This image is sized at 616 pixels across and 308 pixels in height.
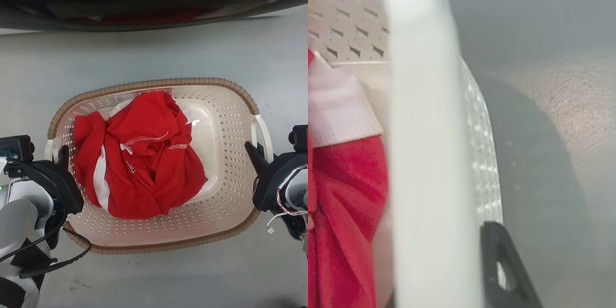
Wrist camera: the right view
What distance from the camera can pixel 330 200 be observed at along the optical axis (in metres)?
0.171

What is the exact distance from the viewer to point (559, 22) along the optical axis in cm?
21.3

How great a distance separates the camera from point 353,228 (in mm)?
172

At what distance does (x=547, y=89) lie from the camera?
0.699 ft

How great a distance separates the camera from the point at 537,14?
0.217m

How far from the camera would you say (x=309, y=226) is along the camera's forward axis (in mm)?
163

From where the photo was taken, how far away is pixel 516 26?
0.220 metres
